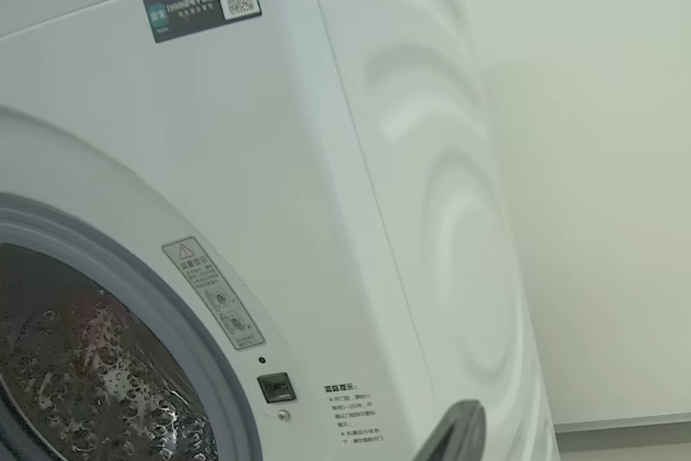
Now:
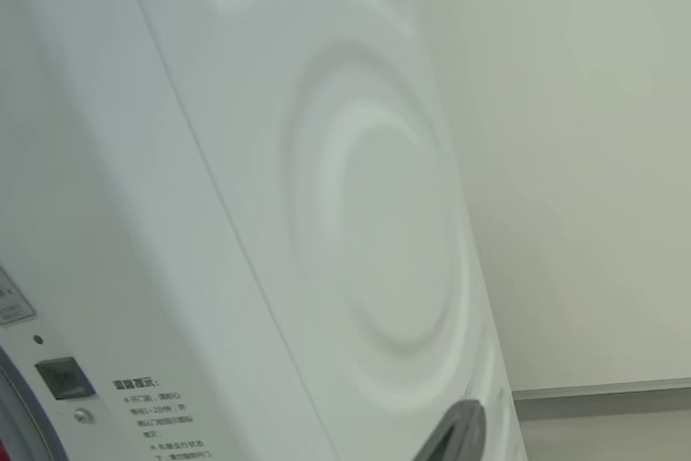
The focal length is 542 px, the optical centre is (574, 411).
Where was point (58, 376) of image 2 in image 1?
[271, 386]
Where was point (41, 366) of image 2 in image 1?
[260, 379]
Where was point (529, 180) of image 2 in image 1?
[567, 242]
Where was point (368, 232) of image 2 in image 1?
[465, 287]
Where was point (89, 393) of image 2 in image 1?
[293, 398]
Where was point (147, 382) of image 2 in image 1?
[348, 386]
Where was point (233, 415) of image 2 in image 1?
[402, 410]
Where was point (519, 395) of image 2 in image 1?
[560, 428]
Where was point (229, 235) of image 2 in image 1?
[400, 290]
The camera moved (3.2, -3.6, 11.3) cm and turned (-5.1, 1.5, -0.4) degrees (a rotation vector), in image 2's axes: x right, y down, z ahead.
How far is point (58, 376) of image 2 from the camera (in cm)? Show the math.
Same point in image 1: (271, 386)
Lens distortion: too large to triangulate
Depth ≈ 25.7 cm
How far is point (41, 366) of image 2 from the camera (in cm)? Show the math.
Same point in image 1: (260, 379)
Lens distortion: too large to triangulate
Depth ≈ 25.4 cm
